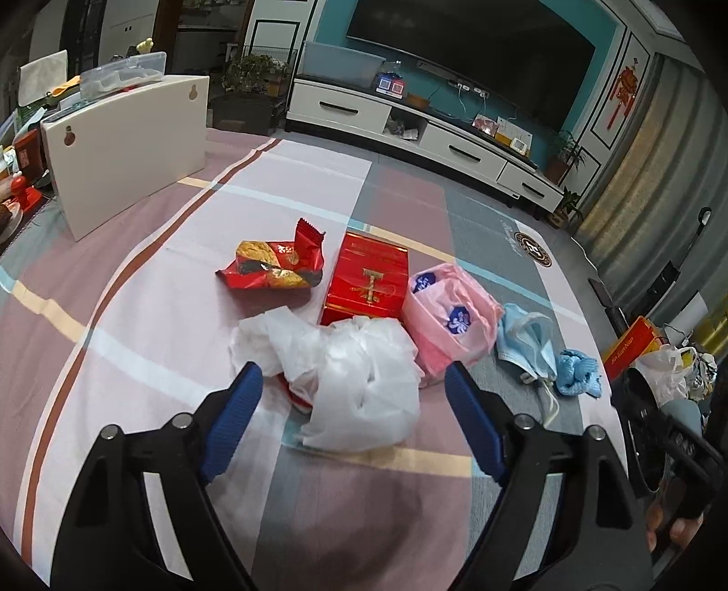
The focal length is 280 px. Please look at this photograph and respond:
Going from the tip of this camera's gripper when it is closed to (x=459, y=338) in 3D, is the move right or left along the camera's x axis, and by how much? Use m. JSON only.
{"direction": "right", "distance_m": 0.060}

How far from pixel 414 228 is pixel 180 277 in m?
0.242

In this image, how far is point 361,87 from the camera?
1339 mm

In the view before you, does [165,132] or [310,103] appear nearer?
[165,132]

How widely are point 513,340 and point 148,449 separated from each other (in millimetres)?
236

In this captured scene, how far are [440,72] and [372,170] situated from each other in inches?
67.21

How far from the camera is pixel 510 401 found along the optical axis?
0.613 feet

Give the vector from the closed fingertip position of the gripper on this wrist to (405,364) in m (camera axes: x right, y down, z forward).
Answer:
(0.024, -0.003, -0.011)

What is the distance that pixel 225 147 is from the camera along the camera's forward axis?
32.9cm

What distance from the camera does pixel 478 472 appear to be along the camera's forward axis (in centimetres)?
14.3

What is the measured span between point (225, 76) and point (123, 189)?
1.769 metres

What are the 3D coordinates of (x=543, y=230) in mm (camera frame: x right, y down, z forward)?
(1473, -479, 1751)

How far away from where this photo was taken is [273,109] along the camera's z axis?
125.2 cm

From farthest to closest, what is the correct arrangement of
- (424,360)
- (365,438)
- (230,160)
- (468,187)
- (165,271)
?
(468,187), (230,160), (165,271), (424,360), (365,438)

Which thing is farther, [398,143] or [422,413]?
[398,143]

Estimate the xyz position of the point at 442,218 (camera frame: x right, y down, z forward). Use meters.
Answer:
(0.116, -0.096, 0.343)

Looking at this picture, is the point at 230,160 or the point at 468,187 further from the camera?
the point at 468,187

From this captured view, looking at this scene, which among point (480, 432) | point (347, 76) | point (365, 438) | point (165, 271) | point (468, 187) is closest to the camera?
point (480, 432)

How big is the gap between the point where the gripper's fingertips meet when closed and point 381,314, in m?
0.056

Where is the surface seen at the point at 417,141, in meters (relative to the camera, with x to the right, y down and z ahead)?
(0.407, -0.948, 1.540)

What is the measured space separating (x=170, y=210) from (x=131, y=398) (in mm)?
183

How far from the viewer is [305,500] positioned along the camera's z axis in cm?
11.4

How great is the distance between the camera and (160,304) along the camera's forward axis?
160 millimetres

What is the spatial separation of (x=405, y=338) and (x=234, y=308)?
0.116 metres

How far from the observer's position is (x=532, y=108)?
4.504 ft

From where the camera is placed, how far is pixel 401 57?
132.4 cm

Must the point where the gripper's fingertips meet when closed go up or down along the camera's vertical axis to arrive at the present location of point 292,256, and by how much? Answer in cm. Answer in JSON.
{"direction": "up", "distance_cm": 5.9}
